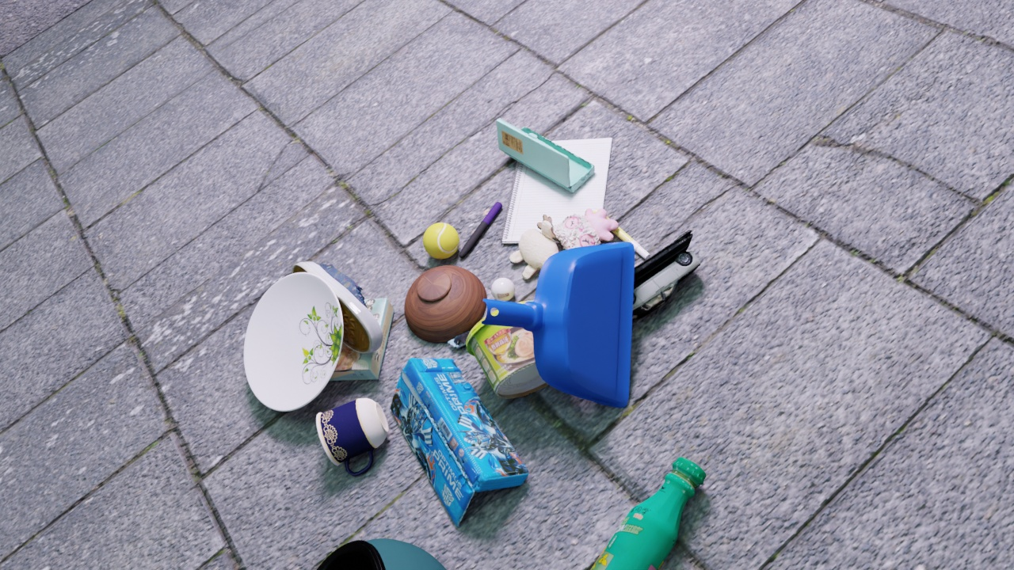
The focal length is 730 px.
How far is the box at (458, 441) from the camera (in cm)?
109.3
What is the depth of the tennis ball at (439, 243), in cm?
130.3
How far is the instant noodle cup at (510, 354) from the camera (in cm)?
108.7
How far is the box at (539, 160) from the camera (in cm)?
133.1
